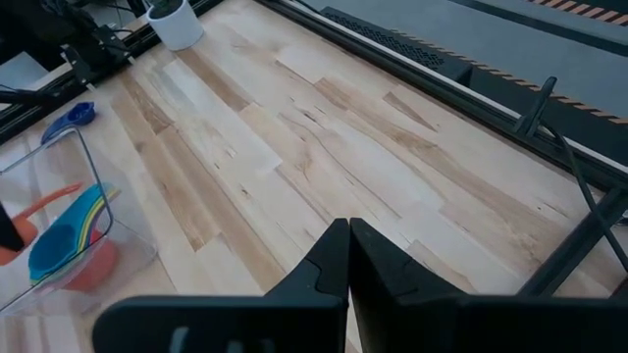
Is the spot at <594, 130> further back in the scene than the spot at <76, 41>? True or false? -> True
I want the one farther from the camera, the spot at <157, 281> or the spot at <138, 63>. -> The spot at <138, 63>
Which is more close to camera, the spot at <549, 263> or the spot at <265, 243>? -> The spot at <549, 263>
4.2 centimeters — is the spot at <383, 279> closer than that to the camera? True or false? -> False
